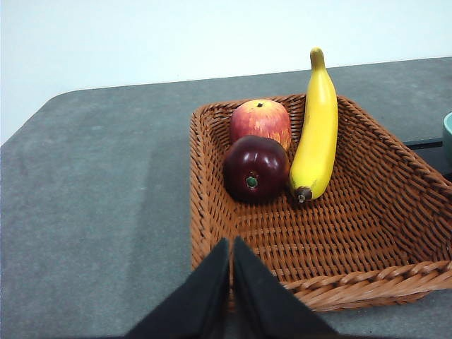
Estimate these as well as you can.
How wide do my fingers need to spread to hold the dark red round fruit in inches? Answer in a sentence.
Width-wise, the dark red round fruit comes in at 2.4 in.
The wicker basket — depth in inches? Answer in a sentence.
The range from the camera to the wicker basket is 10.6 in.
